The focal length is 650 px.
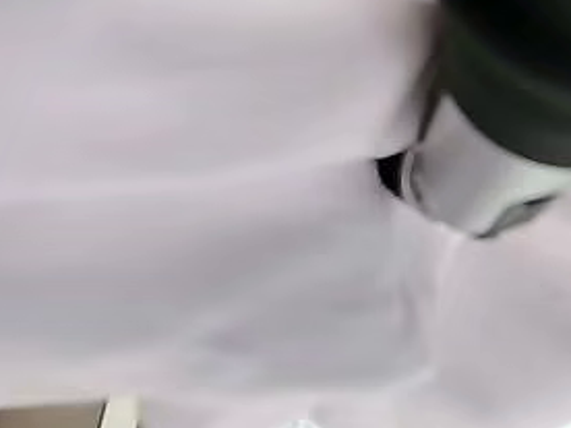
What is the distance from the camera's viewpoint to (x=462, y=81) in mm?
85

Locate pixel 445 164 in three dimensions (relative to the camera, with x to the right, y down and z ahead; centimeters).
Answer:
(2.6, -0.8, 10.2)

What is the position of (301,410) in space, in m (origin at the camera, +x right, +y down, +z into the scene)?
(0.003, 0.038, 0.125)

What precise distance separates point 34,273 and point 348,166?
5.3cm

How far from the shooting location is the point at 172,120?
92mm

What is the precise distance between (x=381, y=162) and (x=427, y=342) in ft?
0.134

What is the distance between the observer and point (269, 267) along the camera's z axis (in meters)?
0.111

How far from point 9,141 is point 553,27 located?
71mm

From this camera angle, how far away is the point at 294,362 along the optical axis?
0.118 m

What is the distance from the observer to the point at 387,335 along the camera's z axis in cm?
12.2

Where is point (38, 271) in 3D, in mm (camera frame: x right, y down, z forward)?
(-39, 9, 106)

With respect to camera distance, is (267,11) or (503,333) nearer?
(267,11)

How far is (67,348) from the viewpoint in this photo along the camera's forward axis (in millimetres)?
111

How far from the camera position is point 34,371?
4.46 inches

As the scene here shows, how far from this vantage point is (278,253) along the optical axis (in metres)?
0.110

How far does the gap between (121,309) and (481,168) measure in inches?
2.47

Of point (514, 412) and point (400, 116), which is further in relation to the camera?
point (514, 412)

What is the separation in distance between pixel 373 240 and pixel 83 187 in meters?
0.049

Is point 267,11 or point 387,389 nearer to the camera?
point 267,11

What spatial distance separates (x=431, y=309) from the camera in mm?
131

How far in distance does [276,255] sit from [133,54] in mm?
42
